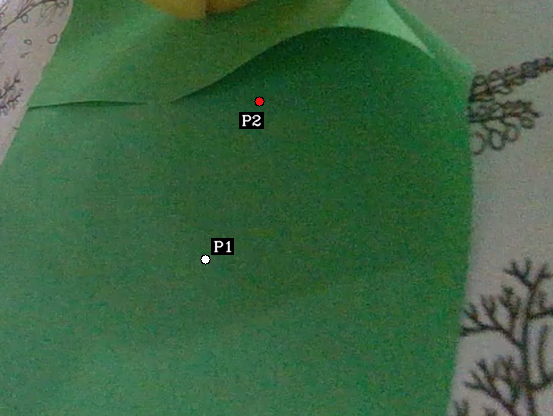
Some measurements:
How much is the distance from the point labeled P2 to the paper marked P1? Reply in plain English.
Taking depth into account, the point labeled P2 and the paper marked P1 are 2.4 cm apart.
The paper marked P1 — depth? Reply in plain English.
The camera sees the paper marked P1 at a depth of 7.0 cm.
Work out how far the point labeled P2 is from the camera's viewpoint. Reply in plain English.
The range from the camera to the point labeled P2 is 7.4 cm.
